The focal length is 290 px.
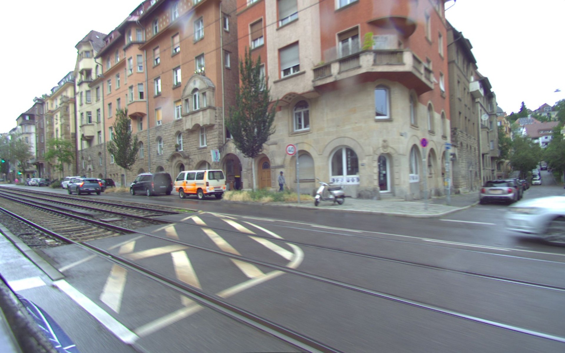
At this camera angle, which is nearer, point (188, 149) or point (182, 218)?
point (182, 218)

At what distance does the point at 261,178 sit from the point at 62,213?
13.0 metres

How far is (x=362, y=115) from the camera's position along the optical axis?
16.7m

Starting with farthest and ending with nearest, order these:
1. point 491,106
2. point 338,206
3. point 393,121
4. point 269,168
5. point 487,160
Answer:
1. point 491,106
2. point 487,160
3. point 269,168
4. point 393,121
5. point 338,206

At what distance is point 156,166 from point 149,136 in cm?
367

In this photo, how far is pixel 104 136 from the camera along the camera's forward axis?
43048mm

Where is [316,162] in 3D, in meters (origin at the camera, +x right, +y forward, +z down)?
(2.48, 18.83, -0.80)

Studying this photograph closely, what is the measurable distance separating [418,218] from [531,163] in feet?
259

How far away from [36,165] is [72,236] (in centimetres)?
8504

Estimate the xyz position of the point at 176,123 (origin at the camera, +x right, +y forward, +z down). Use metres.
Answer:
(-10.35, 29.91, -5.10)

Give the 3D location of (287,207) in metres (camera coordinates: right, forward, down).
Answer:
(0.45, 13.48, 1.43)

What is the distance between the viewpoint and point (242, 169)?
77.4 ft

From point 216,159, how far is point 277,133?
6803 millimetres

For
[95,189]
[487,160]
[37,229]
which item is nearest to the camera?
[37,229]

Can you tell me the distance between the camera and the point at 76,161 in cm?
5432

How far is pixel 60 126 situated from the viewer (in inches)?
2181

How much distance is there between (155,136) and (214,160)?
1185 centimetres

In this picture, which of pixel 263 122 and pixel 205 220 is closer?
pixel 205 220

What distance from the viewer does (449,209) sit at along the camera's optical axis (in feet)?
38.9

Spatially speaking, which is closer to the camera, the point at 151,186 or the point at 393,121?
the point at 393,121

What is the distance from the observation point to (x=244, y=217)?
401 inches

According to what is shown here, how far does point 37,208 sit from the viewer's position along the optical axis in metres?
16.3

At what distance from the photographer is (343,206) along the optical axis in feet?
43.0
